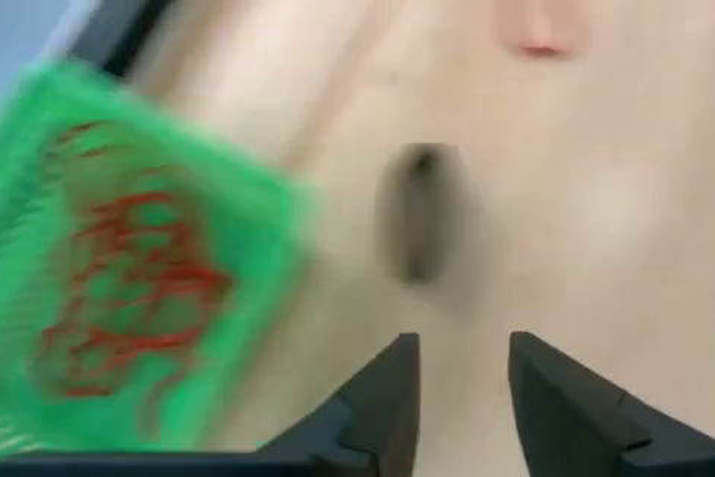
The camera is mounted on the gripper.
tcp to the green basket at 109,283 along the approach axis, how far 0.093 metres
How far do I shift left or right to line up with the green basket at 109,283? Left by 0.145 metres
